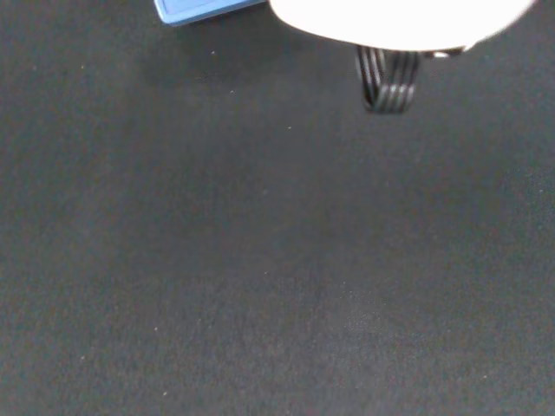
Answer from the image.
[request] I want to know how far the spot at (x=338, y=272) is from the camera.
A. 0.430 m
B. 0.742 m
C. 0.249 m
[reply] C
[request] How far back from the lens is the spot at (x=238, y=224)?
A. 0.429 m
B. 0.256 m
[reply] B
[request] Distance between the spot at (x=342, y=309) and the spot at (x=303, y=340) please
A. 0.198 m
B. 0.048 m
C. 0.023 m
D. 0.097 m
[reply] C
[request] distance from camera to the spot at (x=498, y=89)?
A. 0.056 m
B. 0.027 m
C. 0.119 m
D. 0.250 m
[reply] D
